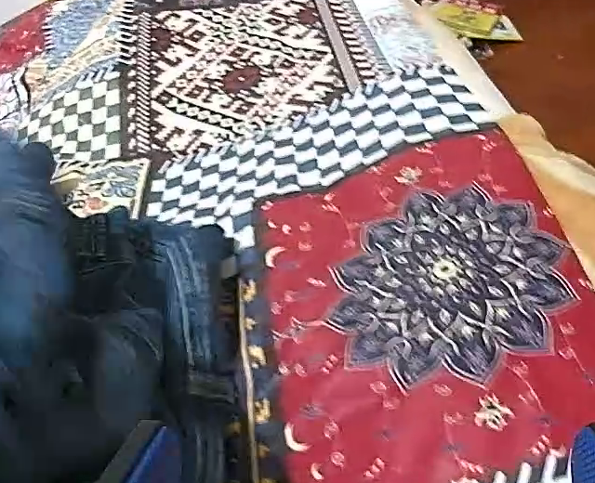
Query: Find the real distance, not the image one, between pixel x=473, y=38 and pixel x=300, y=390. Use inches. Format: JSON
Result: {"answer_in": 50.0}
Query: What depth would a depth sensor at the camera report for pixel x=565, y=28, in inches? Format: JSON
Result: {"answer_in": 48.6}
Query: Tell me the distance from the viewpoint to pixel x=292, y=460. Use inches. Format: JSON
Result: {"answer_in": 9.4}
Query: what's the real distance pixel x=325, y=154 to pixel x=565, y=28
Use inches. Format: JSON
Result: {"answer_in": 45.5}
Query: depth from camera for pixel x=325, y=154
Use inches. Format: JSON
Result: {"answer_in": 15.3}
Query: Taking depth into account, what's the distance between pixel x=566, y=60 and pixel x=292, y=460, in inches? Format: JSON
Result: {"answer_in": 47.9}
